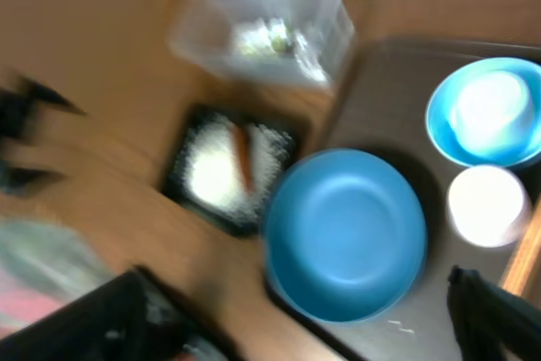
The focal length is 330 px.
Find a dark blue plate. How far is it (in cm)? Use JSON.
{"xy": [345, 236], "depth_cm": 41.5}
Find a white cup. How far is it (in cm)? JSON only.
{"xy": [486, 205], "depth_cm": 27.1}
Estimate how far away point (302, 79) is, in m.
0.495
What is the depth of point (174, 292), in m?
0.550
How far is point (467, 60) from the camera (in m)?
0.387
